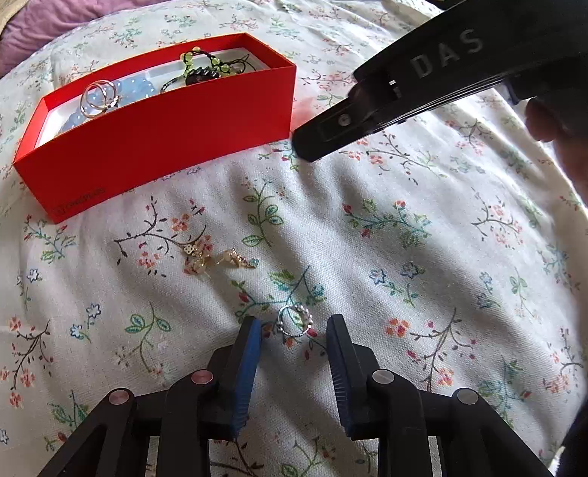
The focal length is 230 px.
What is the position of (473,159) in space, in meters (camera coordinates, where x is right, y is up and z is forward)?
(0.153, 0.069, 0.195)

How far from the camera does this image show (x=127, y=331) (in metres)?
0.11

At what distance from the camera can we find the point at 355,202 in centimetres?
16.1

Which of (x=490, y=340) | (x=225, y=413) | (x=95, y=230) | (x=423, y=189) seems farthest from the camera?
(x=423, y=189)

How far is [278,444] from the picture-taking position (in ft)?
0.30

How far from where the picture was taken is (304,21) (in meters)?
0.33

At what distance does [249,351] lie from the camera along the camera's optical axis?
0.09 meters

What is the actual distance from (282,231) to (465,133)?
21.1 centimetres

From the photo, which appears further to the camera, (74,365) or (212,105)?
(212,105)

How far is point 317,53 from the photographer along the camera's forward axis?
28.0 centimetres

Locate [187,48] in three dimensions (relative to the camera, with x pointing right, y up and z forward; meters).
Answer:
(-0.087, 0.155, 0.175)

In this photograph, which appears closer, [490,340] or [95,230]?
[490,340]

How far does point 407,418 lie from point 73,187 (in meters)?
0.19

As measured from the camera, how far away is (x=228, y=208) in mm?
152

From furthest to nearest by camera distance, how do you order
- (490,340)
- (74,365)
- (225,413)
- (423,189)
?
(423,189), (490,340), (74,365), (225,413)

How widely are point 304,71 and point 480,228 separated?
22.4cm

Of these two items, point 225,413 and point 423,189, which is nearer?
point 225,413

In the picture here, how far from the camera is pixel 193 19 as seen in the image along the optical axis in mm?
293

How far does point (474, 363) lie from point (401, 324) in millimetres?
48

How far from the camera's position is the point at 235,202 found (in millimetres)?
155

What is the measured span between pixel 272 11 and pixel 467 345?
48.2 cm

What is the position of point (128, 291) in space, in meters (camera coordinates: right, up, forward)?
(-0.084, -0.026, 0.120)

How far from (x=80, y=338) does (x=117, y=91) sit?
6.71 inches
